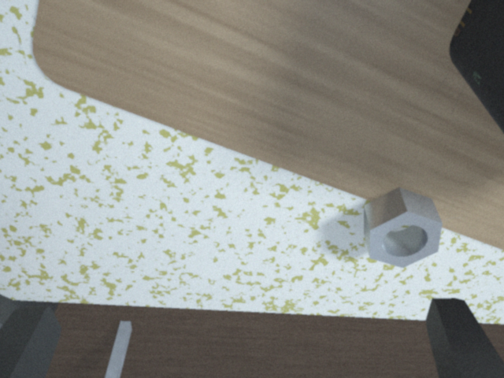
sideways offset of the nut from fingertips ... right by 8.0cm
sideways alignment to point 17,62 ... left by 10.7cm
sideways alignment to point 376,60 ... right by 5.2cm
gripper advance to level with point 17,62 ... 13.5cm
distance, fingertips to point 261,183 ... 15.7cm
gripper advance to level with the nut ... 13.0cm
